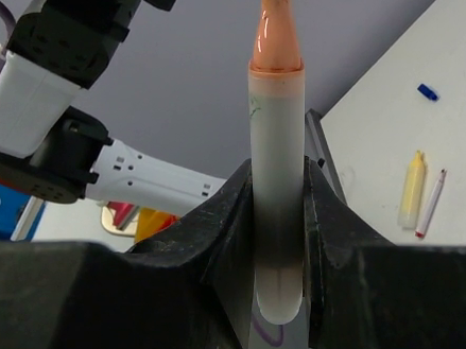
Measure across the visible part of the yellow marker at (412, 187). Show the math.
Actual size ≈ 10.1 cm
Edge pixels: (405, 228), (420, 152)
Size in pixels = √((420 - 405)² + (228 - 152)²) = 77 px
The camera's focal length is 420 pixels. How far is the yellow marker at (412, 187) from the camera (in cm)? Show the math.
Depth = focal length × actual size / size in pixels = 420 × 10.1 / 77 = 55.1 cm
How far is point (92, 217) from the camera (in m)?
2.743
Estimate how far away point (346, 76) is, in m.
0.798
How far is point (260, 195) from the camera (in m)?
0.104
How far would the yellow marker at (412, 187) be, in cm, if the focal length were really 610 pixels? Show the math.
Depth = focal length × actual size / size in pixels = 610 × 10.1 / 77 = 80.0 cm
